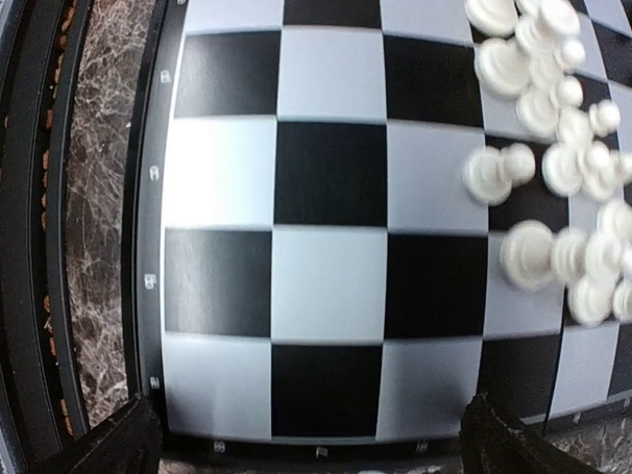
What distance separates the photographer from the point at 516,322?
4.48 inches

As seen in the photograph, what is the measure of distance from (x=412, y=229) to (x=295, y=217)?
1.50 inches

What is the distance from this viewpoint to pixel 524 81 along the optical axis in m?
0.11

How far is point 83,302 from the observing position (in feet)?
0.36

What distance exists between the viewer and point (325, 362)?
11.2 centimetres

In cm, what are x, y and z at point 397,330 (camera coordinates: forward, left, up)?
(11.3, -2.7, -3.1)

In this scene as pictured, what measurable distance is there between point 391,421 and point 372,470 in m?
0.02

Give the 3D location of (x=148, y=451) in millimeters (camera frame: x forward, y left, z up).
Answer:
(84, 49, -63)

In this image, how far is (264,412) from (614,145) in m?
0.18

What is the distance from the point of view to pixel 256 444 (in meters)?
0.11

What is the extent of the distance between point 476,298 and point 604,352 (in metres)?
0.07

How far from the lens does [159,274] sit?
0.366ft

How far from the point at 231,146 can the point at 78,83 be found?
75mm

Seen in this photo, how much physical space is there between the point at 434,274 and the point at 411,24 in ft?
0.30

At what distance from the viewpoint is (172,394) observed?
0.11 meters

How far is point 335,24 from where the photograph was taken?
0.12 m

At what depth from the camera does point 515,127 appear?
0.379 ft

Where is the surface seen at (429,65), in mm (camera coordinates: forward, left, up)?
(115, -41, 62)
